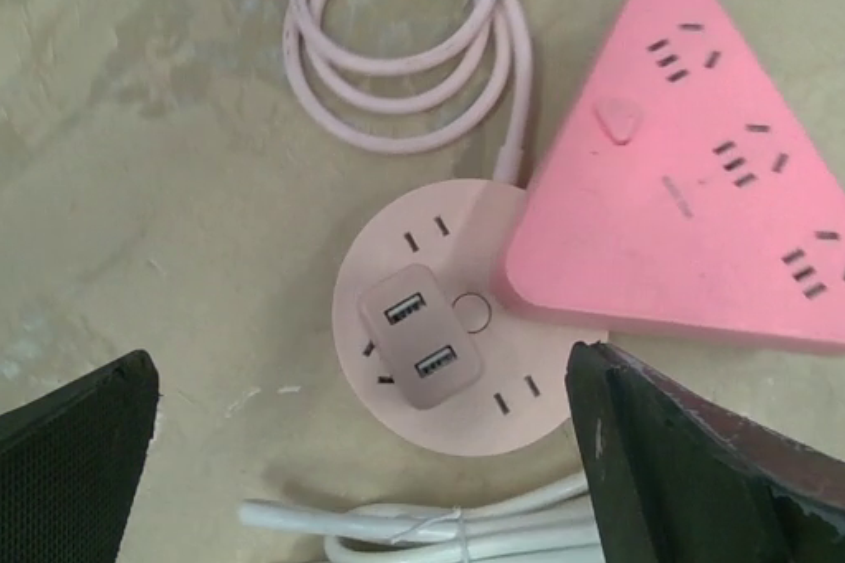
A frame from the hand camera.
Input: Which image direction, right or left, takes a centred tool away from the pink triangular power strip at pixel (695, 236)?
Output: left
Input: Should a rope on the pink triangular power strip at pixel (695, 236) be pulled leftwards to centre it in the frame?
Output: yes
